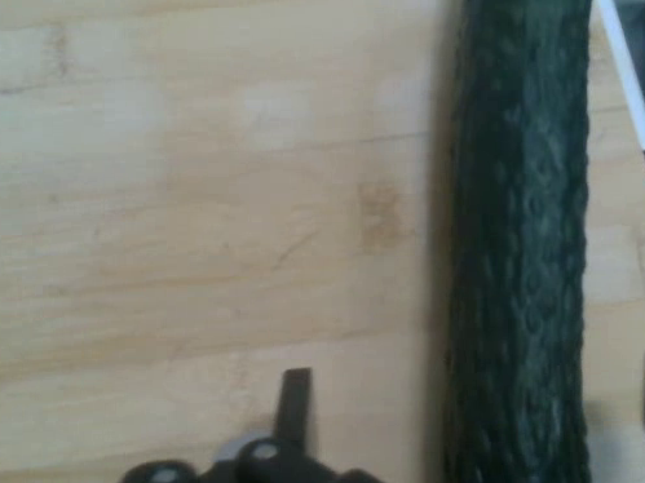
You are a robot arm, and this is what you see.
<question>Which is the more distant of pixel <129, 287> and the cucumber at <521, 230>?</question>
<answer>Pixel <129, 287>.</answer>
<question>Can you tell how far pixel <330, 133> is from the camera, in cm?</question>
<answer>Around 24.3cm.</answer>
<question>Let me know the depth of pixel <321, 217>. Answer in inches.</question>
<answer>Around 9.2in.</answer>
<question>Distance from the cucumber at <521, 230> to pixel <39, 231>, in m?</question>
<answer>Around 0.138m.</answer>
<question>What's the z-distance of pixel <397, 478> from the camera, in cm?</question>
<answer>Around 20.3cm.</answer>
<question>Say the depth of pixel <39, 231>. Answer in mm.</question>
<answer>Around 232mm.</answer>
